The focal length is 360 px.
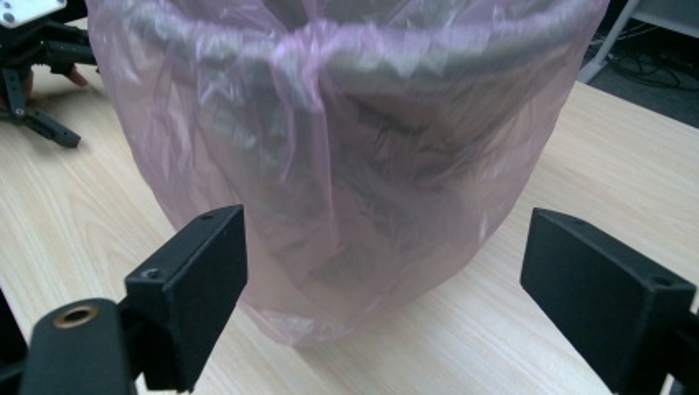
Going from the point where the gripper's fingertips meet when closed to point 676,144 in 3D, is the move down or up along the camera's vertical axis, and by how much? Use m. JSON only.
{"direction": "up", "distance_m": 0.065}

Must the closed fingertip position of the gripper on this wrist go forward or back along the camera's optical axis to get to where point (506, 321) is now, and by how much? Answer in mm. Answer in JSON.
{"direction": "forward", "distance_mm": 147}

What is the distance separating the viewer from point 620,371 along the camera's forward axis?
0.223 feet

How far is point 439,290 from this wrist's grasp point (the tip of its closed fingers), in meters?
0.185

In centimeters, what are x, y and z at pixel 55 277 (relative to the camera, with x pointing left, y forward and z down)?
(22.7, 27.5, 6.2)

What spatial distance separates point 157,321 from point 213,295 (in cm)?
1.5

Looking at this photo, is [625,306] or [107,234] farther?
[107,234]

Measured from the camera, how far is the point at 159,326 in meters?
0.063

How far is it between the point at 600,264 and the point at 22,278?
36.7 centimetres

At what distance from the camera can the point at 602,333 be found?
0.072m

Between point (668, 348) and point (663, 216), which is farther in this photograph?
point (663, 216)

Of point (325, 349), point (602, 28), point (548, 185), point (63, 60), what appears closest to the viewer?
point (325, 349)

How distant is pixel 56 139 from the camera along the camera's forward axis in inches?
13.78

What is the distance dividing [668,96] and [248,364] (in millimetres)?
2192

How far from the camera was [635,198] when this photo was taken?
1.109 feet

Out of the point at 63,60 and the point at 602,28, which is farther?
the point at 602,28

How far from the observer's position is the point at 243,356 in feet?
0.792

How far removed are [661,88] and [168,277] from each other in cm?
230.3

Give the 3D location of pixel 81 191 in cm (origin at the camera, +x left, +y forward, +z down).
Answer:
(25.0, 33.3, -0.5)

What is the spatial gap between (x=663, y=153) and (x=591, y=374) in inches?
10.97

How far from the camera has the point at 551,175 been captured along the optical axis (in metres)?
0.356

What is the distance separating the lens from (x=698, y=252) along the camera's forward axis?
0.299 meters

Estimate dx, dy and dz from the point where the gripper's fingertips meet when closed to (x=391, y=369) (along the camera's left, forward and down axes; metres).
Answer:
(-0.020, 0.125, 0.108)

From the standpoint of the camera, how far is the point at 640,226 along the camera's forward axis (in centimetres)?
31.6

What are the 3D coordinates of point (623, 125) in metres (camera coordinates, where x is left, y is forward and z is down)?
(-0.317, 0.410, -0.082)

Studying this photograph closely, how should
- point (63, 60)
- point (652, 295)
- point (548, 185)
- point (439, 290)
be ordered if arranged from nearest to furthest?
point (652, 295) < point (439, 290) < point (548, 185) < point (63, 60)

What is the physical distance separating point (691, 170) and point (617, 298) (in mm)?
422
